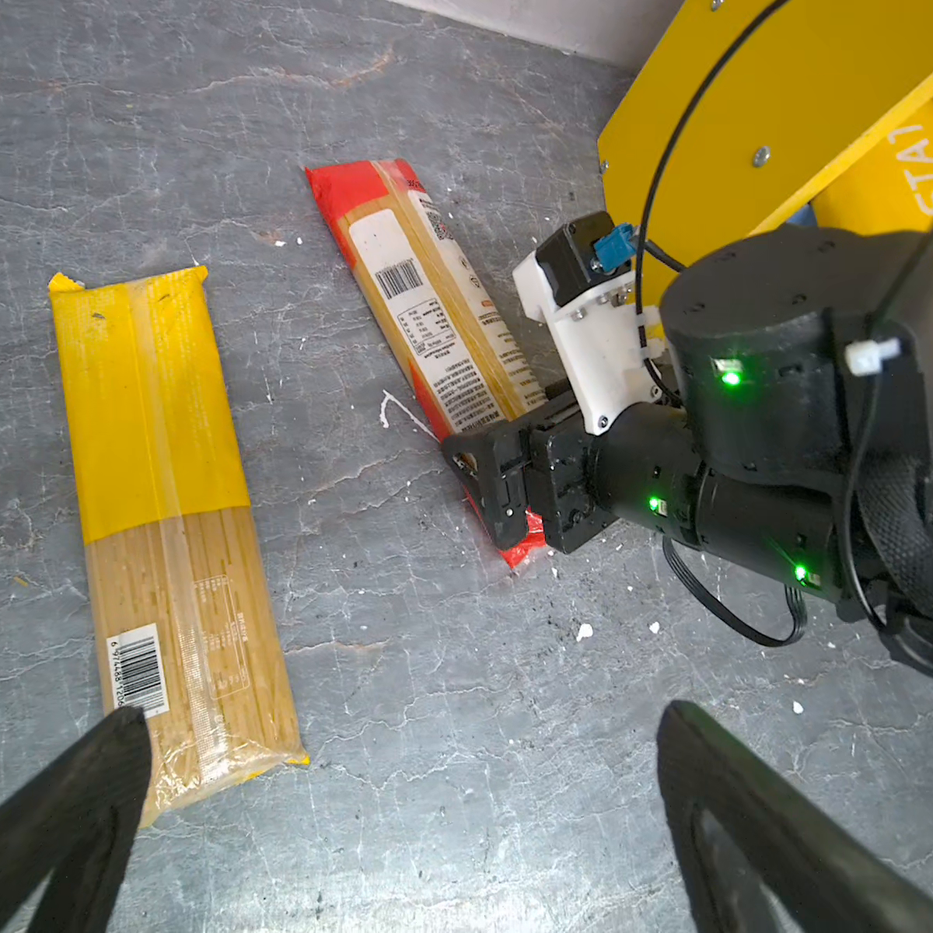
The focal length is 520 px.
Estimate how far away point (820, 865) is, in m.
0.060
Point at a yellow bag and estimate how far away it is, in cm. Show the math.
Pixel: (170, 518)
Opposite edges: (113, 284), (218, 792)
Apparent size = √((218 − 113)² + (792 − 284)²) = 519 px
Physical size ≈ 26.0 cm
Distance from the camera = focal length × physical size ÷ apparent size = 520 × 26.0 ÷ 519 = 26.1 cm
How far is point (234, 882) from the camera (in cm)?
25.3
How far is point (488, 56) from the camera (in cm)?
48.6
